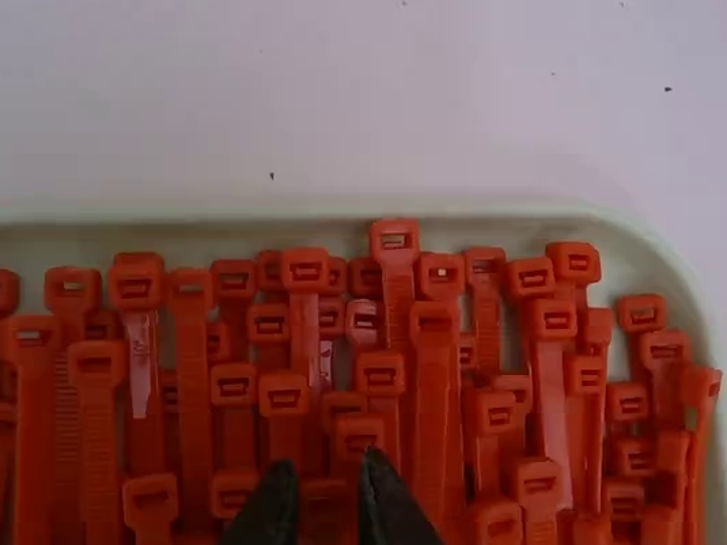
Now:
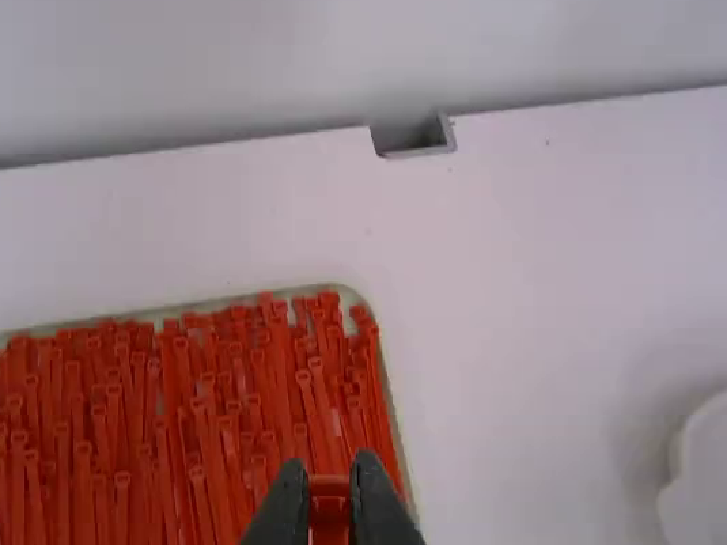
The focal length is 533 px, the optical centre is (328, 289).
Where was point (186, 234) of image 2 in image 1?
[162, 6]
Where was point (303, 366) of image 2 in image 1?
[494, 479]
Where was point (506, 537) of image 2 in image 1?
out of view
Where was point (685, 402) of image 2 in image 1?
out of view
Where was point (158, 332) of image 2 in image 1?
[26, 307]
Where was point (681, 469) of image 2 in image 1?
out of view
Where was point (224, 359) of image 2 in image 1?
[242, 427]
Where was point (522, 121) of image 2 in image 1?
out of view
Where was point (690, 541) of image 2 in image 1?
out of view
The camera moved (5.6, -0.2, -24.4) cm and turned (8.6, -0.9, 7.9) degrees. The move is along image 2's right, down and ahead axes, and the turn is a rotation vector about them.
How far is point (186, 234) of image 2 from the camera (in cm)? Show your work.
Match in image 1: (162, 6)
Lens distortion: small
Corrected for the turn = (162, 6) rotated by (-8.6, 0.9, -7.9) degrees = (151, 125)
Parallax in y = 125 - 234 = -109 px
Pixels from centre = 125 - 289 = -164 px
Depth = (focal length × move down - pixels from centre × move ahead) / parallax = (533 × (-0.2) - (-164) × (-24.4)) / (-109) = (-106.6 - 4001.6) / (-109) = -4108.2 / (-109) = 37.7 cm
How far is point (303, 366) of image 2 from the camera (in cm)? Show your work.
Match in image 1: (494, 479)
Lens distortion: small
Corrected for the turn = (494, 479) rotated by (-8.6, 0.9, -7.9) degrees = (547, 548)
Parallax in x = 547 - 303 = 244 px
Pixels from centre = 547 - 328 = 219 px
Depth = (focal length × move right - pixels from centre × move ahead) / parallax = (533 × 5.6 - 219 × (-24.4)) / 244 = (2984.8 - (-5343.6)) / 244 = 8328.4 / 244 = 34.1 cm
